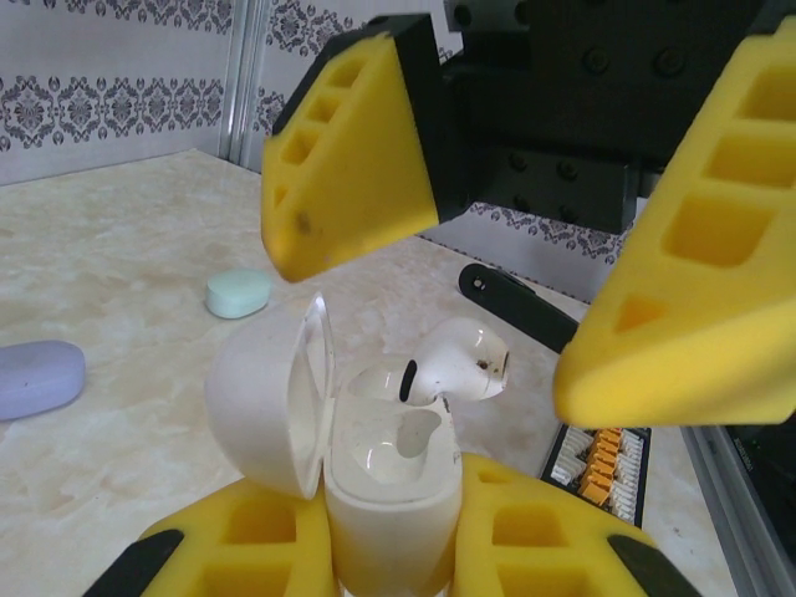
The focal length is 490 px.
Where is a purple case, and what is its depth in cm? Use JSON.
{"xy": [39, 377], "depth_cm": 27.1}
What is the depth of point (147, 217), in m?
0.521
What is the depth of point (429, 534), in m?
0.067
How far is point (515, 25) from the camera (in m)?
0.126
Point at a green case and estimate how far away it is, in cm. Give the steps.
Location: (238, 295)
Edges: (205, 294), (269, 294)
Apparent size = 269 - 205 = 64 px
Real size ≈ 5.3 cm
Distance = focal length * real size / apparent size = 490 * 5.3 / 64 = 40.6 cm
